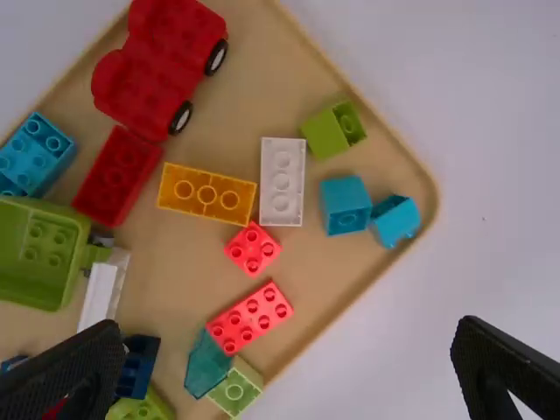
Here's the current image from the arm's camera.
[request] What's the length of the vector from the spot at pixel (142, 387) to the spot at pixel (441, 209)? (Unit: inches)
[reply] Looks like 10.6 inches.
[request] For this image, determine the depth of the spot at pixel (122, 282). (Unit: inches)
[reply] The camera is 10.3 inches from the spot at pixel (122, 282).
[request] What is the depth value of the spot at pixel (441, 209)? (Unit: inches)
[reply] About 11.0 inches.
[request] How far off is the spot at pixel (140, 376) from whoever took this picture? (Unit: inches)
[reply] The depth is 9.6 inches.
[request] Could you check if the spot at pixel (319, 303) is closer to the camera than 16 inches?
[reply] yes
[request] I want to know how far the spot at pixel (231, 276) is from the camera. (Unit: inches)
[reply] Estimated at 10.8 inches.
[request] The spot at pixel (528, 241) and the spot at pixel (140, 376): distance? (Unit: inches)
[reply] It's about 13.0 inches.
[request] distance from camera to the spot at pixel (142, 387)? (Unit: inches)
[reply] The depth is 9.7 inches.
